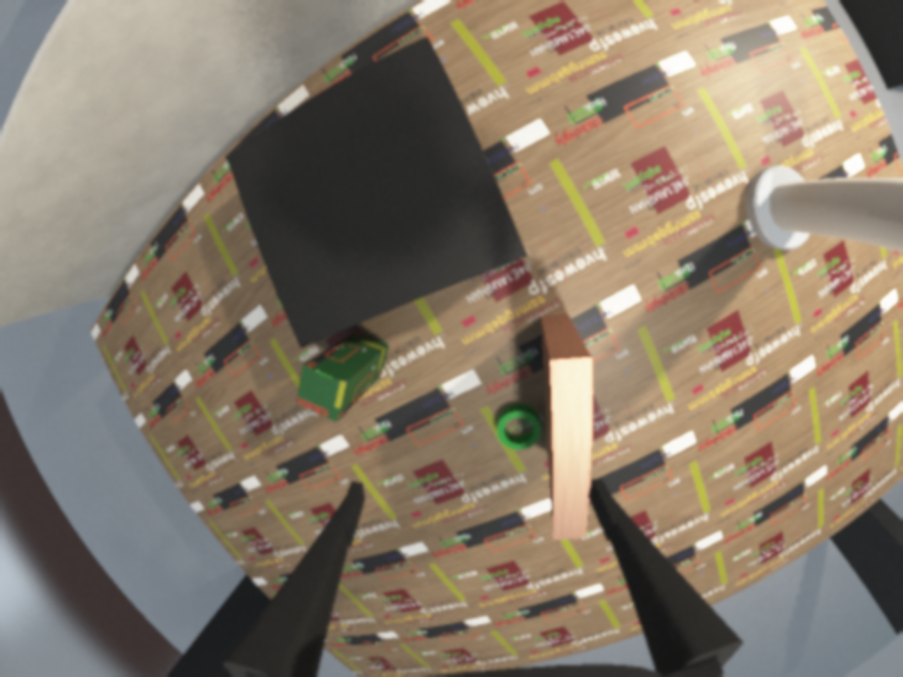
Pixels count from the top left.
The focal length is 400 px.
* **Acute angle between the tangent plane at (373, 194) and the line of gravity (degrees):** 90 deg
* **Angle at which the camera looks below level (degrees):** 72 deg
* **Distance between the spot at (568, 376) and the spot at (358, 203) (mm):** 213 mm
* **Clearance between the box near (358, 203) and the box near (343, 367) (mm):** 11 mm
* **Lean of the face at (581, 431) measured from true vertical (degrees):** 90 deg
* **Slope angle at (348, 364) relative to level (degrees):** 90 deg
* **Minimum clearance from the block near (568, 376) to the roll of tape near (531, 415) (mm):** 7 mm
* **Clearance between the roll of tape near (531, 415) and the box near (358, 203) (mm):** 148 mm
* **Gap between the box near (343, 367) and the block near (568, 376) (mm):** 162 mm
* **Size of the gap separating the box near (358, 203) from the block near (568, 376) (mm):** 65 mm
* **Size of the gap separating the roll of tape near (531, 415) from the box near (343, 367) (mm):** 139 mm
